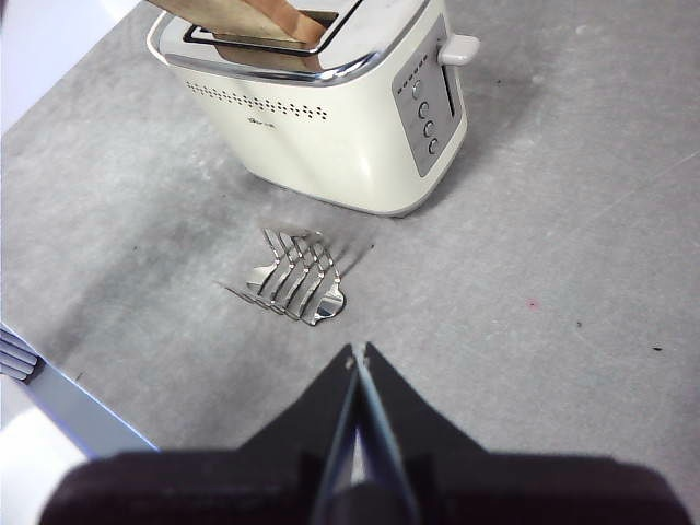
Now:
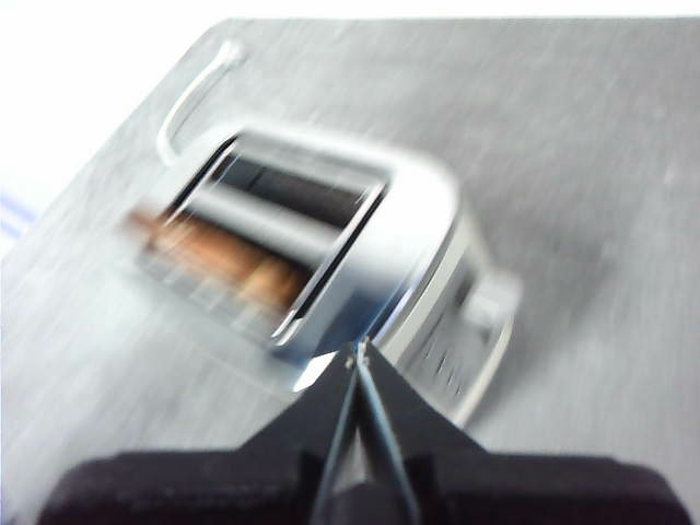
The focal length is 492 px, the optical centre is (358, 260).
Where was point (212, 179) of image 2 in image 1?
out of view
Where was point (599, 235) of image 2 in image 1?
[530, 70]
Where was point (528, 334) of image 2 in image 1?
[479, 137]
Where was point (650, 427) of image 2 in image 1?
[565, 177]
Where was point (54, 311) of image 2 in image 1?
[50, 182]
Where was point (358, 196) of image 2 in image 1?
out of view
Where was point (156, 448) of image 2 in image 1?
[170, 259]
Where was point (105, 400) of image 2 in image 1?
[114, 236]
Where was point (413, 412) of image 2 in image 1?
on the gripper
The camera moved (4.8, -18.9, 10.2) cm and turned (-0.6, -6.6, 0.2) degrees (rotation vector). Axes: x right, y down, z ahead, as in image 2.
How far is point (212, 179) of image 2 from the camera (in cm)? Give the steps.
Match in image 1: out of view, so can't triangulate
Estimated depth ≈ 35.6 cm
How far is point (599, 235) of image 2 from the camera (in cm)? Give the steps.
Match in image 1: (530, 70)
Lens distortion: small
Corrected for the turn = (530, 70) rotated by (0.6, 6.6, -0.2) degrees = (597, 54)
Parallax in y = 54 - 235 = -181 px
Pixels from centre = 54 - 260 = -206 px
Depth = (focal length × move down - pixels from centre × move ahead) / parallax = (492 × (-18.9) - (-206) × 10.2) / (-181) = (-9298.8 - (-2101.2)) / (-181) = -7197.6 / (-181) = 39.8 cm
